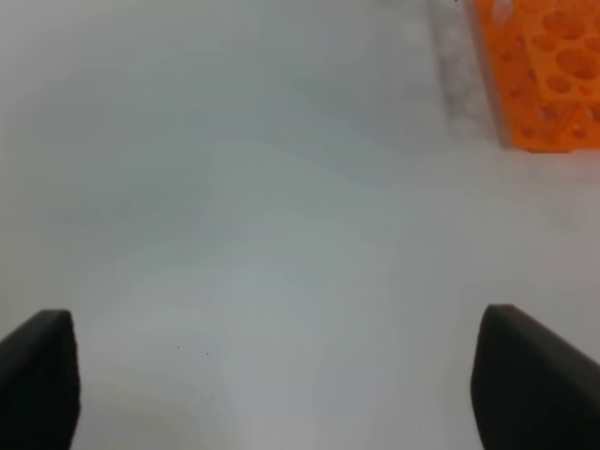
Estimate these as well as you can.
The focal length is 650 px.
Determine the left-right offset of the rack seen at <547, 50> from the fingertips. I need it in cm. right 18.2 cm
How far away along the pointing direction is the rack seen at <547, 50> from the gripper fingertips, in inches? 12.7 in
